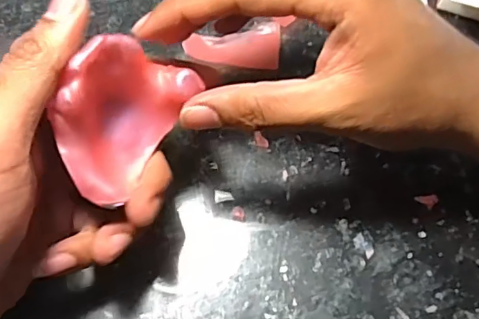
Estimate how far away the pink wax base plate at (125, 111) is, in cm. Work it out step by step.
Endpoints: (190, 69), (95, 206)
Physical span ~ 6.5 cm
Span in pixels = sqrt((190 - 95)**2 + (206 - 69)**2) = 167 px
Focal length ~ 520 px
Depth = focal length * physical span / span in pixels = 520 * 6.5 / 167 = 20.2 cm
